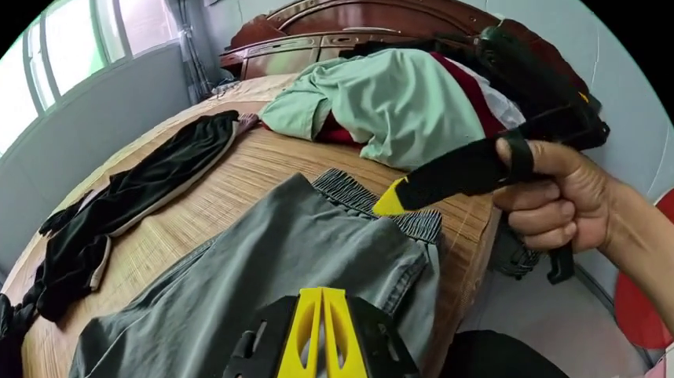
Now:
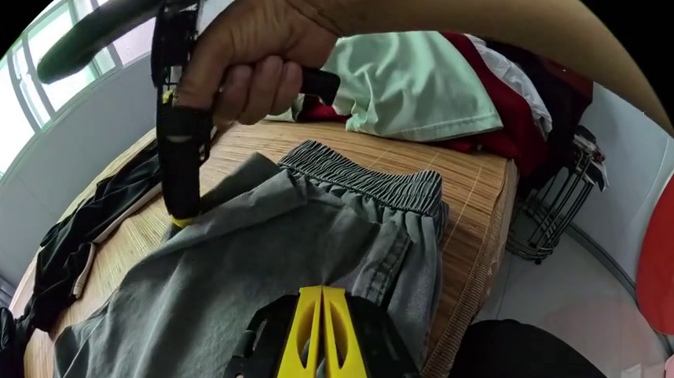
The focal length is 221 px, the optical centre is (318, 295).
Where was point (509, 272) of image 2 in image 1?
[490, 288]
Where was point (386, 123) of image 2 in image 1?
[398, 157]
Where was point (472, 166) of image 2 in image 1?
[465, 200]
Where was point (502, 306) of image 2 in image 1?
[483, 317]
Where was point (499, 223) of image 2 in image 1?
[483, 249]
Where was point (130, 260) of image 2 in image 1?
[159, 259]
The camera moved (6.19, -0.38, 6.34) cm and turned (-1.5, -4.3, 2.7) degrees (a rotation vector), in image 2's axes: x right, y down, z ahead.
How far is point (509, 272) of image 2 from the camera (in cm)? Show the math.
Match in image 1: (490, 288)
Lens distortion: too large to triangulate
Estimated depth ~ 89.2 cm
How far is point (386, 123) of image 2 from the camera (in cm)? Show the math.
Match in image 1: (398, 157)
Lens distortion: too large to triangulate
Estimated depth ~ 31.8 cm
